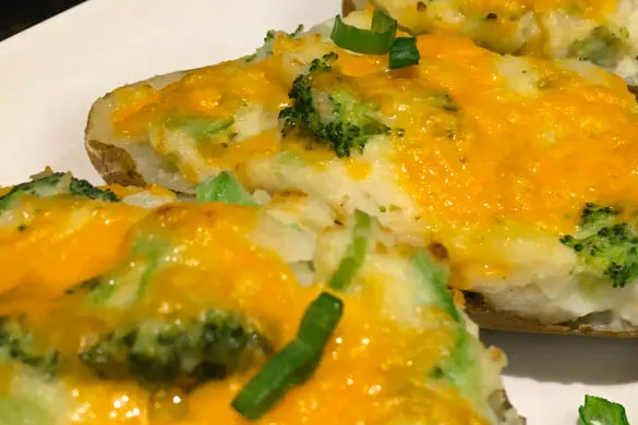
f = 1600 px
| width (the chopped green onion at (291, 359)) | 0.5 cm. |
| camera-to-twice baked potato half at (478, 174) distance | 26.2 cm. |
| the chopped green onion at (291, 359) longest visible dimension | 2.0 cm. |
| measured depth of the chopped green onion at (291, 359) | 21.3 cm. |
